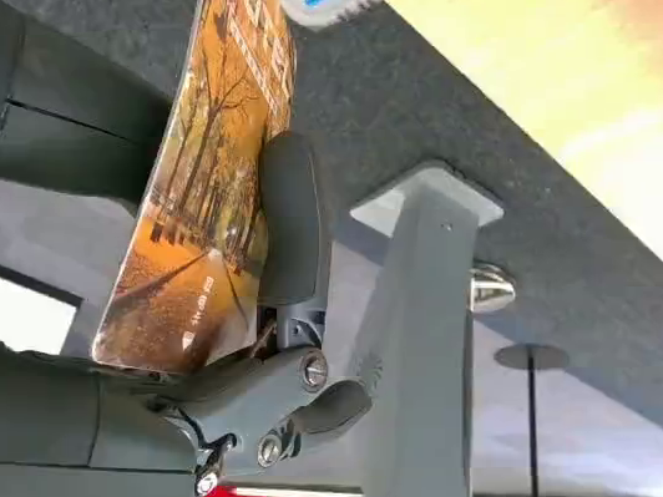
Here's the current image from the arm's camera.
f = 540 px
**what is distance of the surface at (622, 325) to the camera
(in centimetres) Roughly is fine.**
Approximately 199 cm.

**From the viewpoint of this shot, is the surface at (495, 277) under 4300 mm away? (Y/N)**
Y.

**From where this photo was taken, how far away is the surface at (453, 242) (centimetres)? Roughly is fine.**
Approximately 144 cm.

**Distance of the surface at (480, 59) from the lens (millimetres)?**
Approximately 212 mm.

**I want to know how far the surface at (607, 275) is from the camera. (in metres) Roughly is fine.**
Approximately 1.72 m.

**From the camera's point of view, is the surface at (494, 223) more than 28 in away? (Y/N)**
Y.

